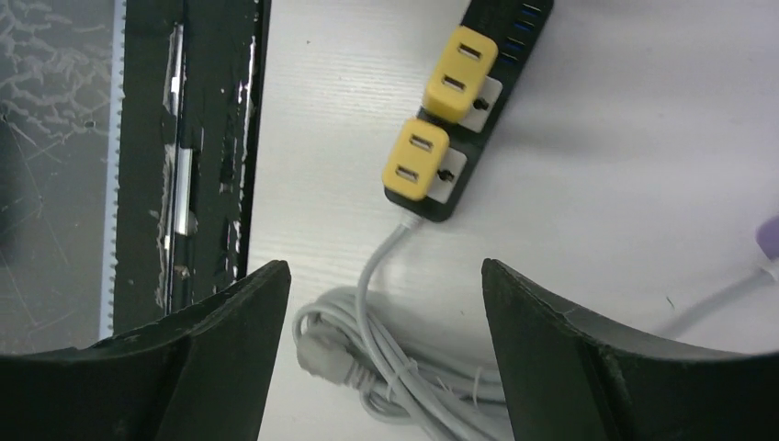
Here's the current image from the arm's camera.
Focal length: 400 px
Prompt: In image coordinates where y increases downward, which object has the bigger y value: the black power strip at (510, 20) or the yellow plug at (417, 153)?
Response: The yellow plug

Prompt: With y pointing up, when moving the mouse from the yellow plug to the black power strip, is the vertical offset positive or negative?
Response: Positive

